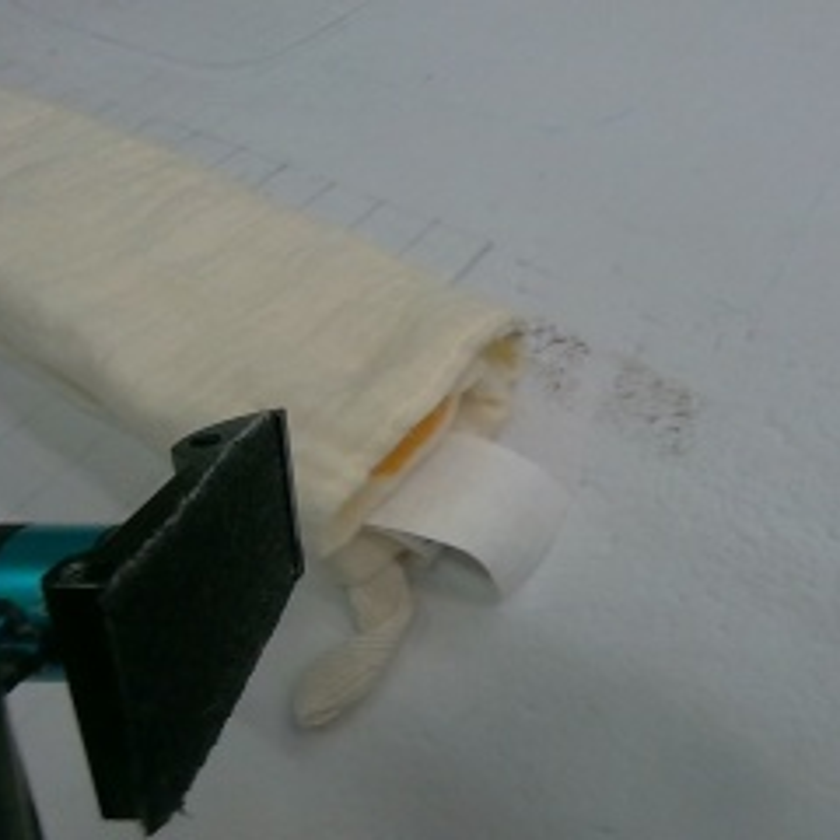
For the small white tag, the width is 3 centimeters.
